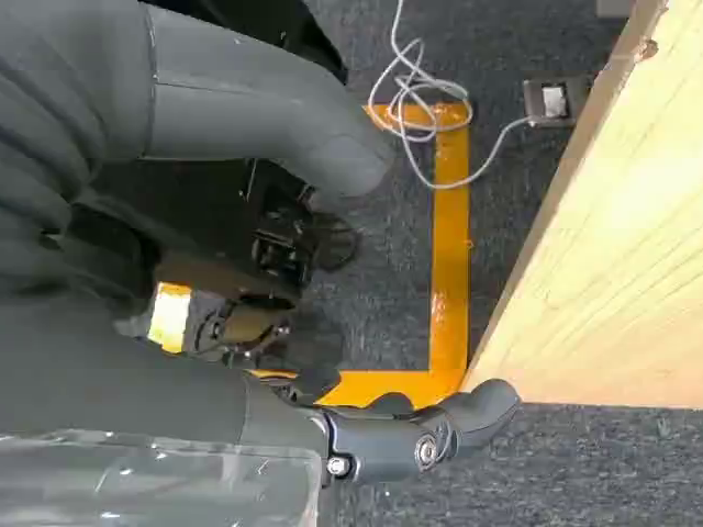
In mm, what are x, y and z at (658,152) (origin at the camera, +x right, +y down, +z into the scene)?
(99, -36, 144)

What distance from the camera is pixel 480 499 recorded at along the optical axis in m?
0.677

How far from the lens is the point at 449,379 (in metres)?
0.755

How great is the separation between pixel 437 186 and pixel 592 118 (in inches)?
29.40

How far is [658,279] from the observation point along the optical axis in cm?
24.0

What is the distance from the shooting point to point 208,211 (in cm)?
32.7

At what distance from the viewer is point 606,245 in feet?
0.688

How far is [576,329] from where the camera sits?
0.339m

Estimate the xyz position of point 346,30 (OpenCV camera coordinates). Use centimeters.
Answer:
(-0.9, -50.8, 103.7)

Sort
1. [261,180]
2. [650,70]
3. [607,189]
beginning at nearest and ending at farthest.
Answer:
[650,70], [607,189], [261,180]

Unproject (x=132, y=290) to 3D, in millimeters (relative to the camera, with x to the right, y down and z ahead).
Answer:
(-130, 16, 296)

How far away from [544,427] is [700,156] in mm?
653

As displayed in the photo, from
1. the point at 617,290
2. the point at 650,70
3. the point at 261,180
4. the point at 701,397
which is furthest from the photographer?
the point at 701,397

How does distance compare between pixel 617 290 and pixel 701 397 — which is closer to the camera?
pixel 617 290

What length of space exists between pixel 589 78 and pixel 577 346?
75.7 cm

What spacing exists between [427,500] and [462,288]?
1.113ft

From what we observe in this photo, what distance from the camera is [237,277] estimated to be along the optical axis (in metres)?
0.371

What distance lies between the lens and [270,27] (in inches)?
15.79

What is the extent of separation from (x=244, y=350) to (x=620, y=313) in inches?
23.02

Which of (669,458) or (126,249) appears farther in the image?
(669,458)

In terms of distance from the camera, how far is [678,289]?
250 millimetres

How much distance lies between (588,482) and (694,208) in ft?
2.095

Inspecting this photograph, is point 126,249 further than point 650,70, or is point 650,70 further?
point 126,249
